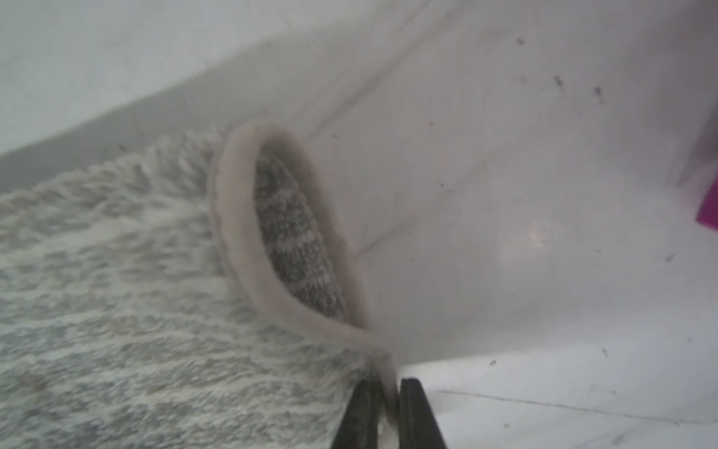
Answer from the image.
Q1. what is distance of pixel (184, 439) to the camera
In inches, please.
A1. Measured from the camera, pixel (184, 439) is 4.4 in away.

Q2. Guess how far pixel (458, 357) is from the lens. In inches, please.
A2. In this image, the depth of pixel (458, 357) is roughly 4.0 in.

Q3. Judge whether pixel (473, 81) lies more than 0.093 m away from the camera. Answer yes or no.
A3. No.

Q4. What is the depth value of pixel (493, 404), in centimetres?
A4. Looking through the camera, pixel (493, 404) is about 10.6 cm away.

